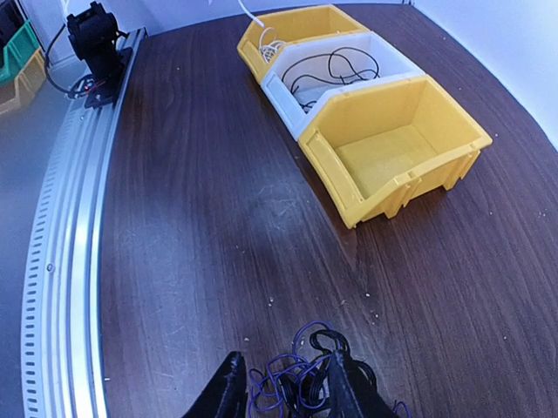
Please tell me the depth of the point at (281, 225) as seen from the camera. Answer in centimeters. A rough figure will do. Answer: About 30 centimeters.
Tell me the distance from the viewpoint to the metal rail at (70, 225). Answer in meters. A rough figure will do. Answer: About 0.31 meters.
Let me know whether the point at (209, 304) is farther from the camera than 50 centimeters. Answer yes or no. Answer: No.
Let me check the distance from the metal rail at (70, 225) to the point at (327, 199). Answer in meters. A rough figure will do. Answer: About 0.32 meters.
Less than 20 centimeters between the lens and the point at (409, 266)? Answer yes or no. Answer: No.
